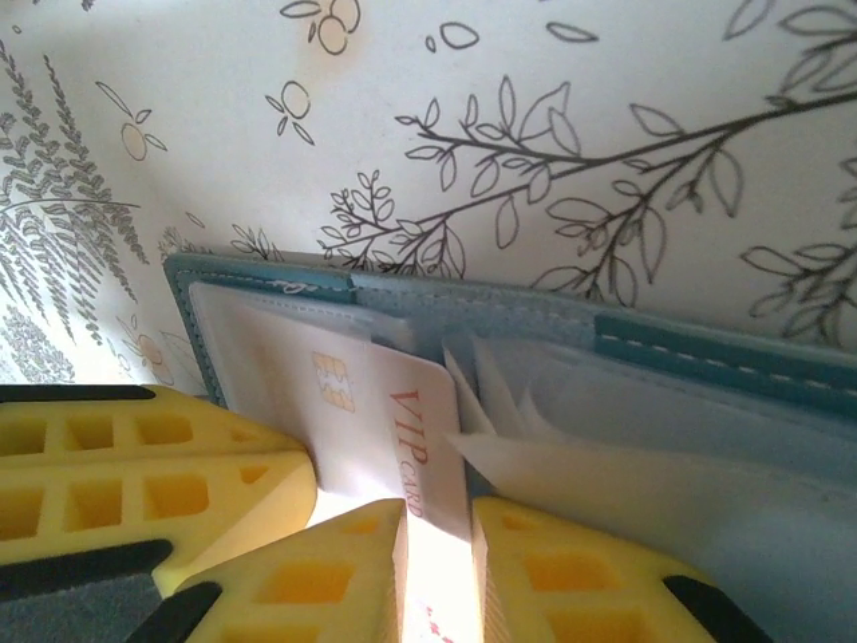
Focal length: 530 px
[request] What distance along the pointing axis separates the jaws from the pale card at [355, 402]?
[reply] 1 centimetre
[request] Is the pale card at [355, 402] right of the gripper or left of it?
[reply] left
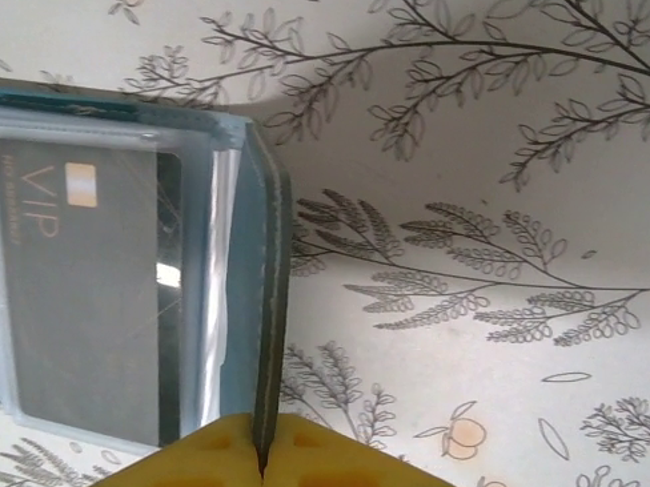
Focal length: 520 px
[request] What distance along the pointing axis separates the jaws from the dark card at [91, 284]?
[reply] 5 centimetres
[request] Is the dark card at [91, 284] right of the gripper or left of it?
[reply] left
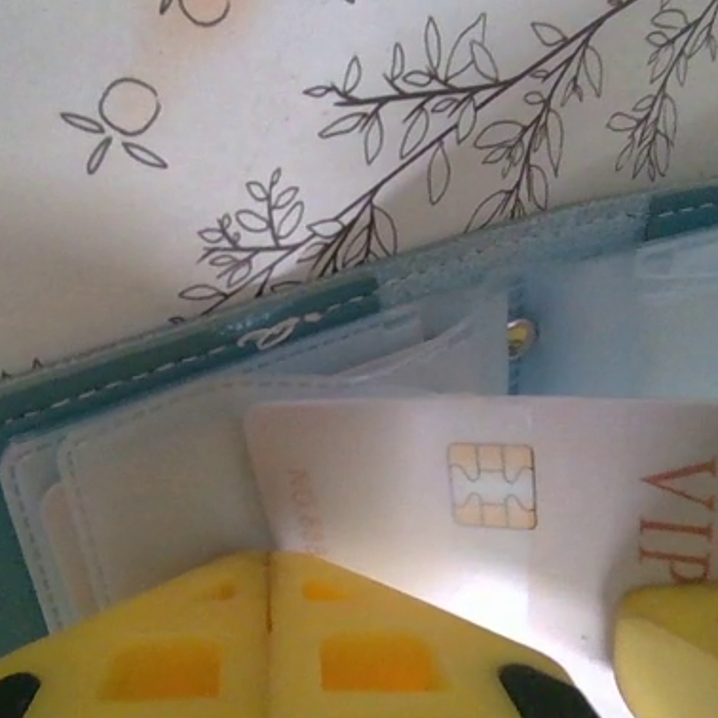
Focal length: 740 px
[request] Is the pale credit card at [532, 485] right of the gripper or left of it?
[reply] right
